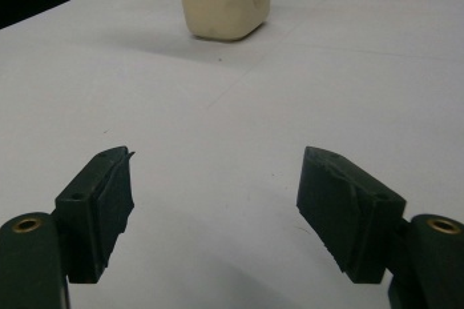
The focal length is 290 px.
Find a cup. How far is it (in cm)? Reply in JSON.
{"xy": [226, 16], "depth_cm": 29.3}
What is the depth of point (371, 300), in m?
0.113
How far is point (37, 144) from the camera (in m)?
0.230
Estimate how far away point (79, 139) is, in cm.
22.7
